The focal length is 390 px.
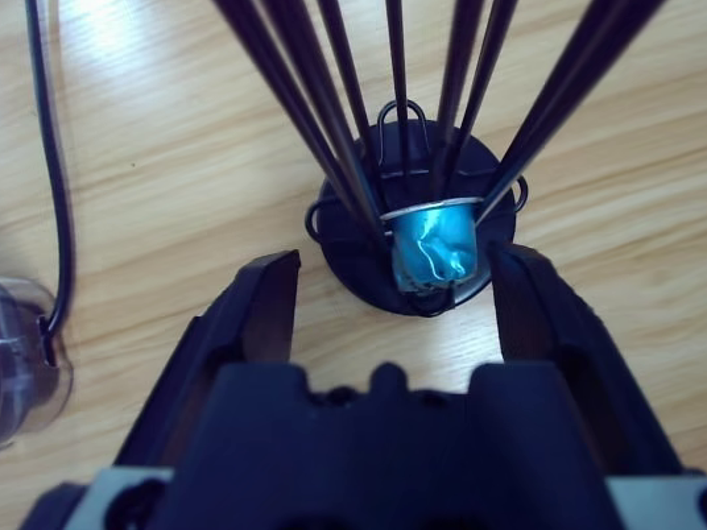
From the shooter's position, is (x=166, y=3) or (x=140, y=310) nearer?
(x=140, y=310)

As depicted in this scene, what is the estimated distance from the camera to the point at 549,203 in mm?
214

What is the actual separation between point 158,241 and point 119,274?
0.100ft

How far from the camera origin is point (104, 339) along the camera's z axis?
9.47 inches

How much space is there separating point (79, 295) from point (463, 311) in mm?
226

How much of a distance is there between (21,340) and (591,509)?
0.874ft

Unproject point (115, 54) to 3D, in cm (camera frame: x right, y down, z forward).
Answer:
(-15.0, -13.3, 26.1)

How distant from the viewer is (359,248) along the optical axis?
0.705ft

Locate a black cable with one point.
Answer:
(46,135)

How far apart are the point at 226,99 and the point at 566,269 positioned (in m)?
0.22

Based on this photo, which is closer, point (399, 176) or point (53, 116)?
point (399, 176)

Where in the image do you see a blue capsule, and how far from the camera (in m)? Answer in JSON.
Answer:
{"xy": [431, 249], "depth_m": 0.137}

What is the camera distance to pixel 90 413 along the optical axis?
237 millimetres

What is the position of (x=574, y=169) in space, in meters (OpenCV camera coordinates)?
(0.125, -0.055, 0.214)

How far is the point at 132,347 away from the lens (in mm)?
238

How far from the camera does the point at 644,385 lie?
196 millimetres

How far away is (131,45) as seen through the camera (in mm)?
260

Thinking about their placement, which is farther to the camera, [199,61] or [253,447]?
[199,61]

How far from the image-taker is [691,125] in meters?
0.21
